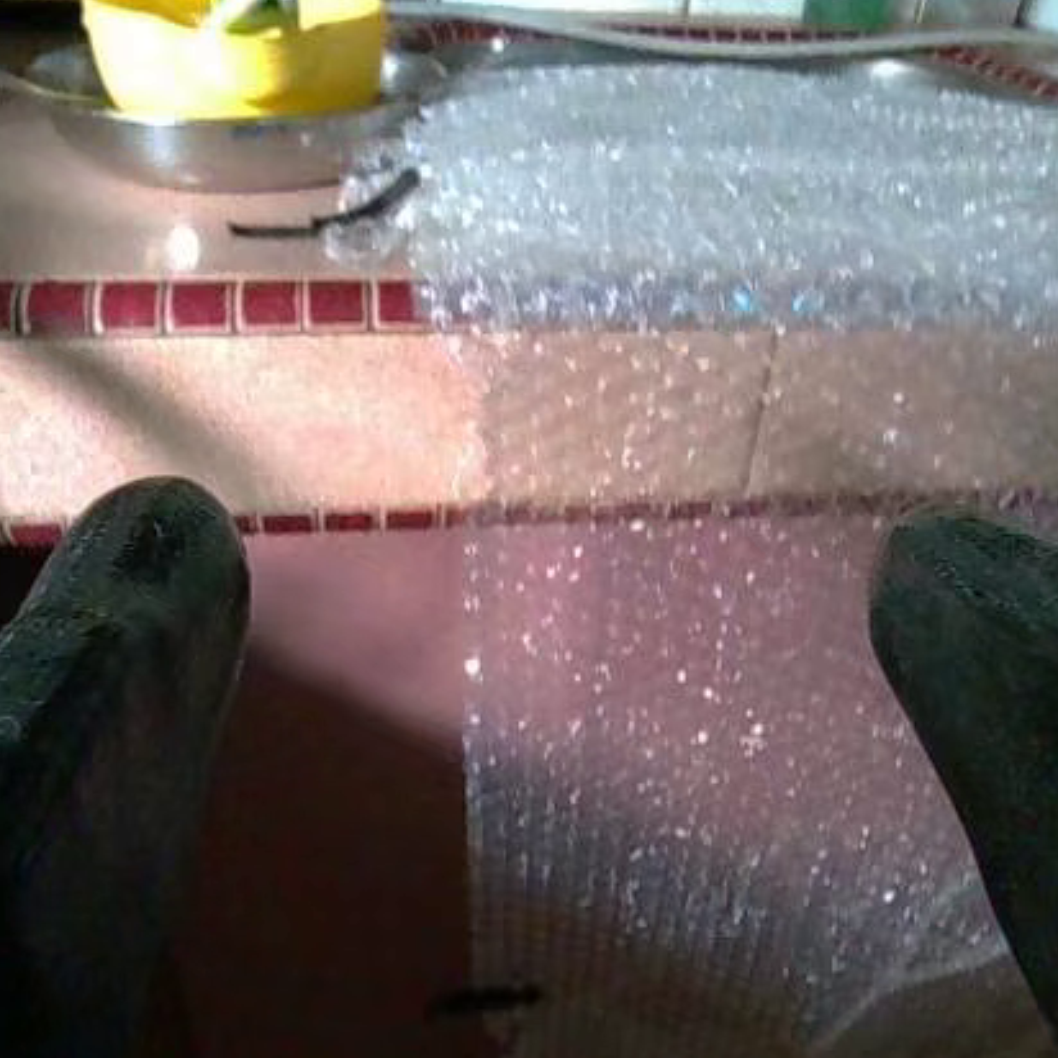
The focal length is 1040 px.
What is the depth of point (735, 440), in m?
0.327
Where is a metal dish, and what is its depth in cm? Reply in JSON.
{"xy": [237, 155], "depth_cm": 35.3}
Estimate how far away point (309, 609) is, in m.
0.391
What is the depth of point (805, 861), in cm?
44.3
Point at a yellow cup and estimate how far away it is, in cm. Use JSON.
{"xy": [170, 68], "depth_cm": 33.5}
